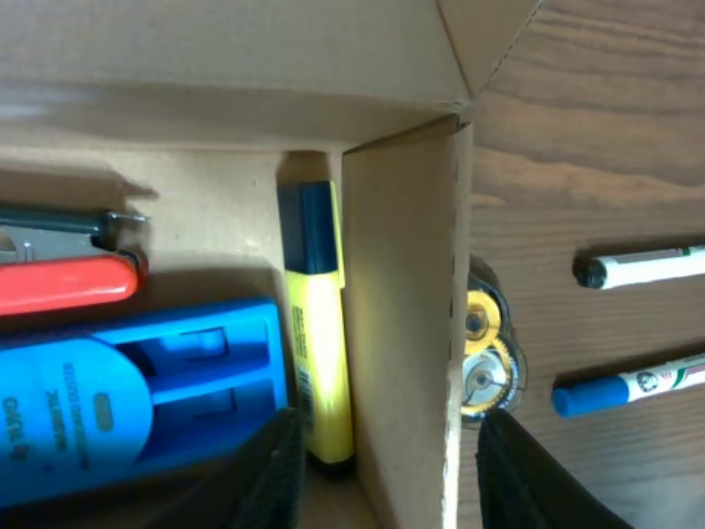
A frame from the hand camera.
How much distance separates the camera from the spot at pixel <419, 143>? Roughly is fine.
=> 12 centimeters
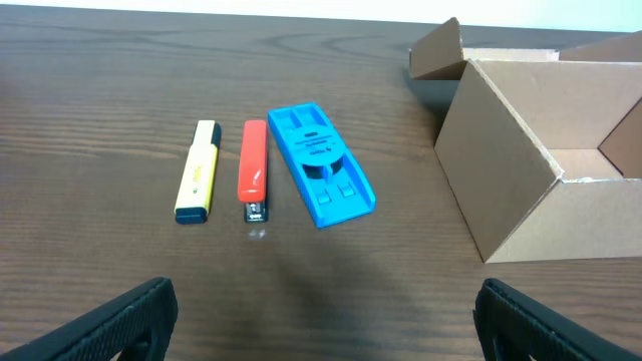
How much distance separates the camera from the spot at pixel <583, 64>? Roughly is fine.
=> 27 centimeters
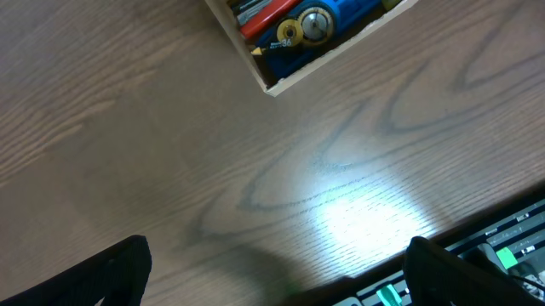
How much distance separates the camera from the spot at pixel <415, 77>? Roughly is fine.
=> 33 centimeters
